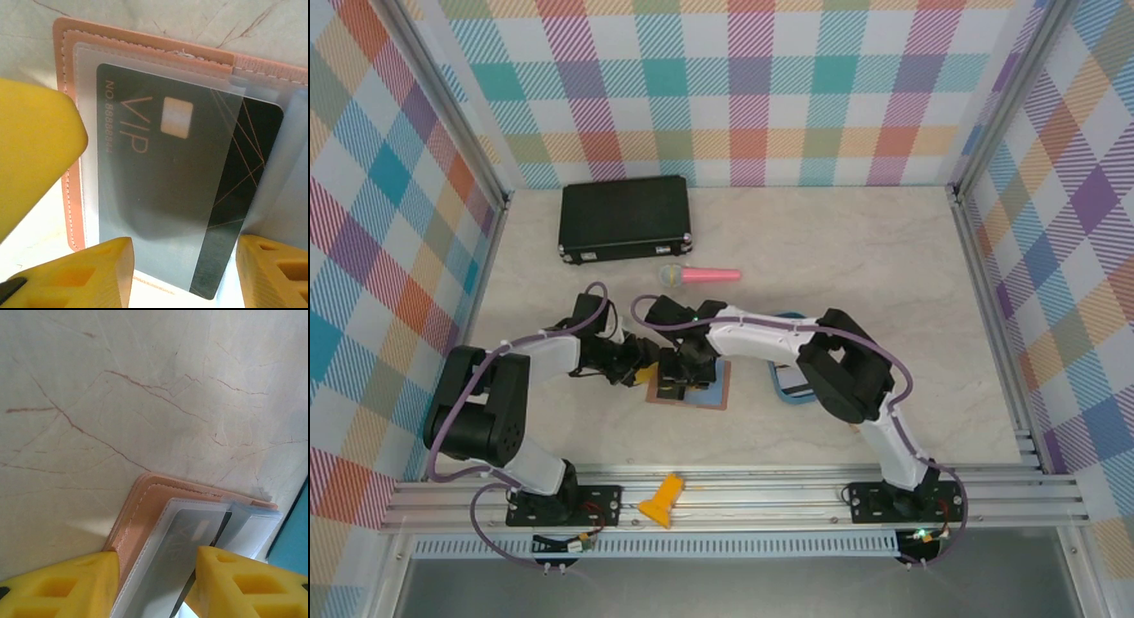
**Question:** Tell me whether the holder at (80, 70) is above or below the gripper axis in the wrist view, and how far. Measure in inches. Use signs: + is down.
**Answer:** -2.4

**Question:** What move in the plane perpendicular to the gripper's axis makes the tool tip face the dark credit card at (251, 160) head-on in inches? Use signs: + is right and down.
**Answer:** [+0.8, -1.4]

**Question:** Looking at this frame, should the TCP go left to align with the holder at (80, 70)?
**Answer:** Yes

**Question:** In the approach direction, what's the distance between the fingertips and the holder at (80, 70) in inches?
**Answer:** 0.8

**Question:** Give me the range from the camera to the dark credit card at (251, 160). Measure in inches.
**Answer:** 3.1

